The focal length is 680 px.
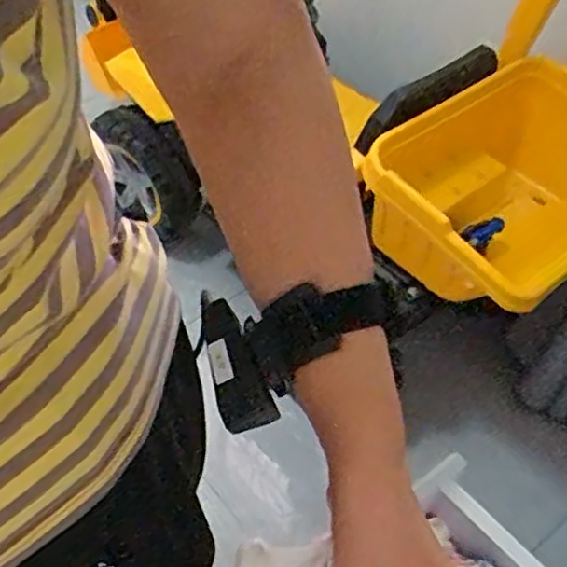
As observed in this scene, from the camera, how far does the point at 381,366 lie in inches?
13.34

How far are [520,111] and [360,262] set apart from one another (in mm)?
1028

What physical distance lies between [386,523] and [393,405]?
5.9 cm

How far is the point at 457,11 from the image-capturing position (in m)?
1.390

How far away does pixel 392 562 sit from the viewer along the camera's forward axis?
32.1 cm

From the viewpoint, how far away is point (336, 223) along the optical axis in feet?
1.135

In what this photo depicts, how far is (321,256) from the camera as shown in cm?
35.1

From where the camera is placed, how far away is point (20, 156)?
20.9 centimetres

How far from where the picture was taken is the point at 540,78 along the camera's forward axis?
1.197 m

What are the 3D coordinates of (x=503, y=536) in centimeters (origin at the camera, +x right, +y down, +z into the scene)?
(16.8, 19.3, 49.9)

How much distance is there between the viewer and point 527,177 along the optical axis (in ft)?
4.119

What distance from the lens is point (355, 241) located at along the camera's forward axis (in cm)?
34.4

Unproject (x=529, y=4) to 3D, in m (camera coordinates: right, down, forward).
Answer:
(0.388, -0.433, 1.188)

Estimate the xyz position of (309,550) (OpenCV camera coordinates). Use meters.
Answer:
(0.014, 0.145, 0.350)

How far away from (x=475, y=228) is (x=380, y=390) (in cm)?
77.2
